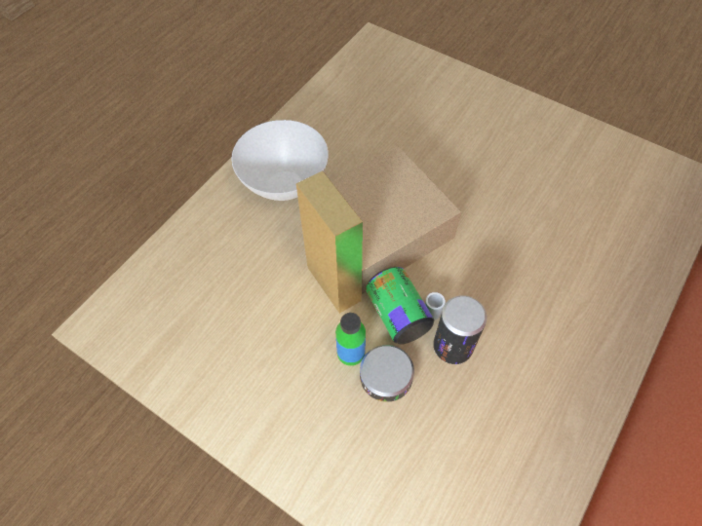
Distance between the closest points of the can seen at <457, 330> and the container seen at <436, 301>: 2cm
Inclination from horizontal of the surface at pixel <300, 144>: 58 deg
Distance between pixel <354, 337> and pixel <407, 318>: 10cm
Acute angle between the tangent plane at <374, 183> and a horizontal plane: 0 deg
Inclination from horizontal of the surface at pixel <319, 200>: 0 deg
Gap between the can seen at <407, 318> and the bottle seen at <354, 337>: 4cm
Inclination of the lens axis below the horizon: 59 deg
